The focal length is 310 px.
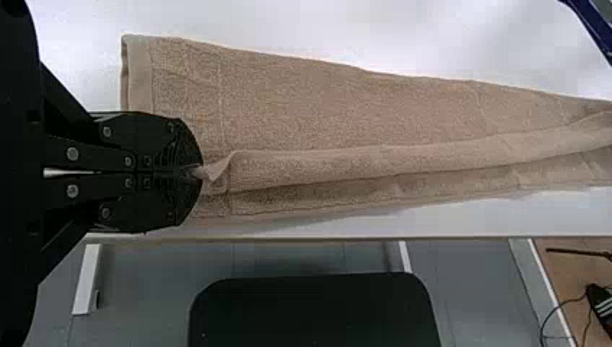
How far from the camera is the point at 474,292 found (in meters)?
1.275

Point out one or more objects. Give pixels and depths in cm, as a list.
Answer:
- black seat-like panel (313, 310): 68.8 cm

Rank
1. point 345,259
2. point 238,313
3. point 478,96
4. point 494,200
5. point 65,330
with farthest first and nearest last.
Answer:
point 345,259
point 65,330
point 238,313
point 478,96
point 494,200

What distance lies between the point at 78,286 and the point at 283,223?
2.810 ft

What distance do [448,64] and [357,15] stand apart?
0.149 metres

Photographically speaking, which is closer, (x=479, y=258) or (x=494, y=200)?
(x=494, y=200)

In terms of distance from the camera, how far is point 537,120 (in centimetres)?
45.1

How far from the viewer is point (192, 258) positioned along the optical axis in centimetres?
95.6

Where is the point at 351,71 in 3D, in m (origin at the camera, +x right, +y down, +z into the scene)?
(0.049, -0.110, 0.341)

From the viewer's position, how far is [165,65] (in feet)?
0.838

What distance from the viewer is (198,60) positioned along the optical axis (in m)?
0.271

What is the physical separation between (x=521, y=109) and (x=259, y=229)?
42.6 centimetres

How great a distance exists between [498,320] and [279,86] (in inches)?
56.62

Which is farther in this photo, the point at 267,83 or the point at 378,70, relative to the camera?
the point at 378,70

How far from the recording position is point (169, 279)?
0.908 meters

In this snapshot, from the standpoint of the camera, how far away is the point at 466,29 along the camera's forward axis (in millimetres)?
513

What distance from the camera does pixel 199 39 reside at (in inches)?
11.19

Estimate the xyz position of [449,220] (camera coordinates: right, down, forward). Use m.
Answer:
(0.143, 0.048, 0.312)
